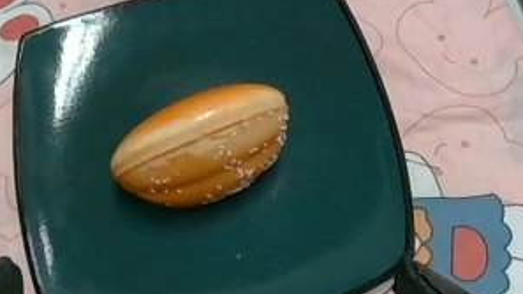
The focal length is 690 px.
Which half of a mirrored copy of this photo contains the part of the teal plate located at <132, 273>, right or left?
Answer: right
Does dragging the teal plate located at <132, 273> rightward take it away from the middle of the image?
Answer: no
